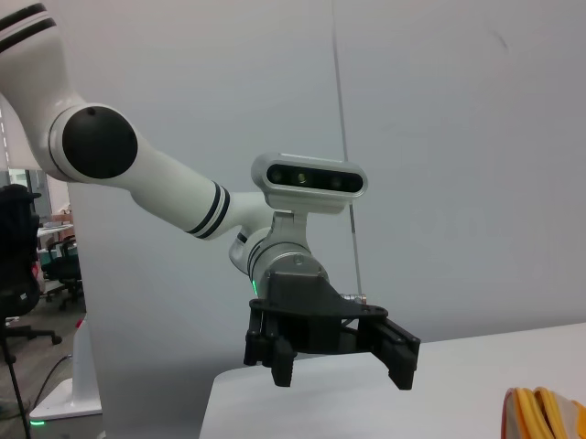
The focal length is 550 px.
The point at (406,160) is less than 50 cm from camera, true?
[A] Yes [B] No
B
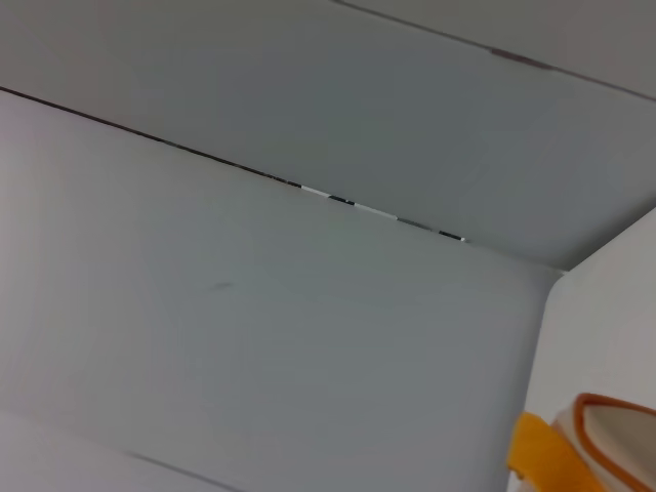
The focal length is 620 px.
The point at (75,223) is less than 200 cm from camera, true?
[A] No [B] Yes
B
